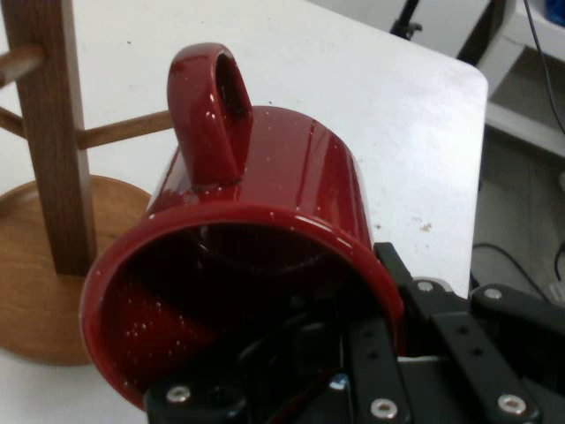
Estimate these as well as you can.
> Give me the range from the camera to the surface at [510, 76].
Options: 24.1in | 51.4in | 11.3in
51.4in
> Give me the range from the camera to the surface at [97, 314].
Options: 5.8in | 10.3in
5.8in
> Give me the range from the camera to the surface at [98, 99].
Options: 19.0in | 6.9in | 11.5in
19.0in
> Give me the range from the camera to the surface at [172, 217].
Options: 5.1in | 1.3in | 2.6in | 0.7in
5.1in
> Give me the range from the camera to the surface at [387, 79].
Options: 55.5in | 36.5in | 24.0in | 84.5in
24.0in
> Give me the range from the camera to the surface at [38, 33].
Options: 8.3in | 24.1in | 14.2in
8.3in
